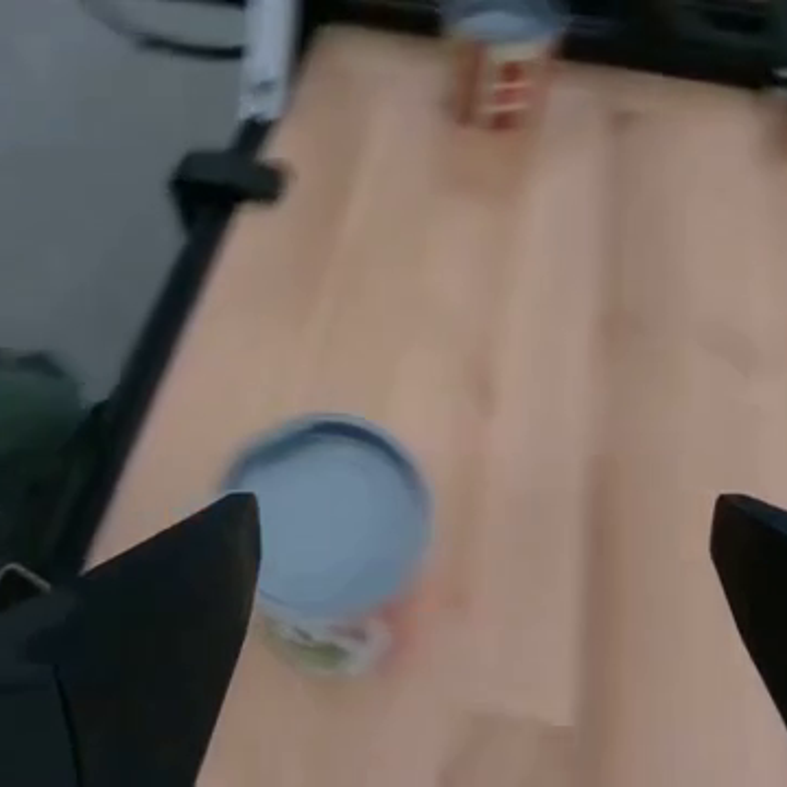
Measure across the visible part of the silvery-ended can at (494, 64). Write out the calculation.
Actual size ≈ 5.5 cm
Edges: (453, 64), (549, 64)
Apparent size = 549 − 453 = 96 px
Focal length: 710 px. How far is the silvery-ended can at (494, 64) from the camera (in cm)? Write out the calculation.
Distance from the camera = focal length × actual size ÷ apparent size = 710 × 5.5 ÷ 96 = 40.7 cm
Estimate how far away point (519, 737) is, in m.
0.249
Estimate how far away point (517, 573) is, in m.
0.280
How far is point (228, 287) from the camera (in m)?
0.342
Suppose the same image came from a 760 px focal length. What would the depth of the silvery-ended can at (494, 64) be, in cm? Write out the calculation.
Distance from the camera = focal length × actual size ÷ apparent size = 760 × 5.5 ÷ 96 = 43.5 cm
